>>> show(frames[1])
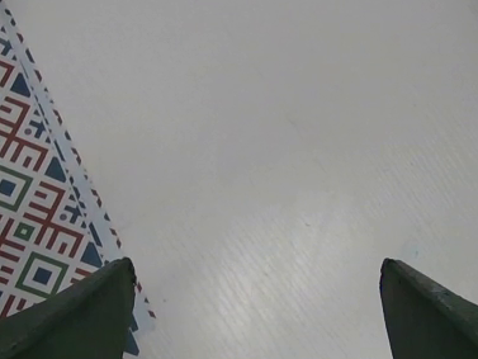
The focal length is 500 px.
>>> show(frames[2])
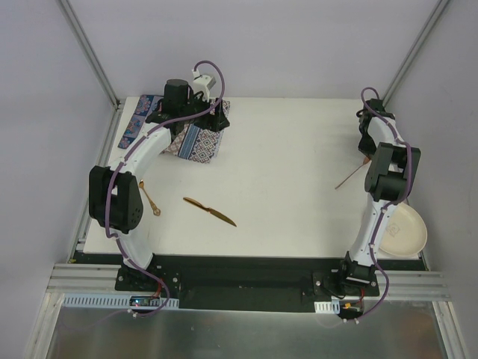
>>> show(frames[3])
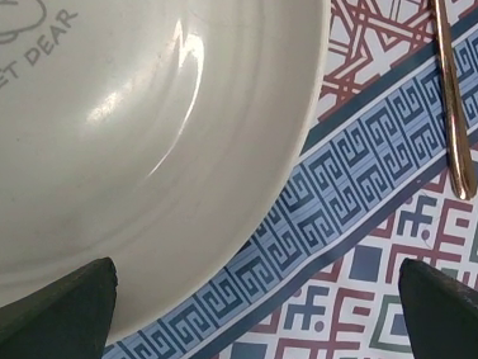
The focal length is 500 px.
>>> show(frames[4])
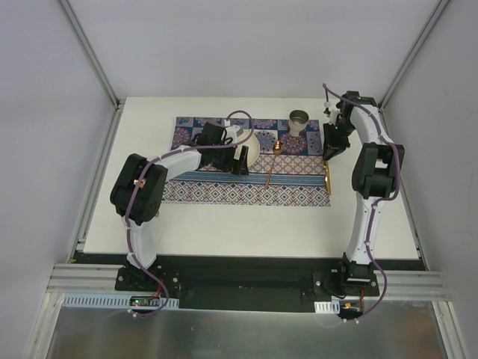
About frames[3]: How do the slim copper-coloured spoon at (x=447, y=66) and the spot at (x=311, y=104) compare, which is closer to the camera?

spot at (x=311, y=104)

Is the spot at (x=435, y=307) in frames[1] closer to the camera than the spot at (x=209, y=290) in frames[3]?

yes

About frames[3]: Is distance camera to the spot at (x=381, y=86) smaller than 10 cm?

no

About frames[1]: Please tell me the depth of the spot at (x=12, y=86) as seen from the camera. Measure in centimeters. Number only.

34.3

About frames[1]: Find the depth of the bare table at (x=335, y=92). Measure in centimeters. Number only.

40.0

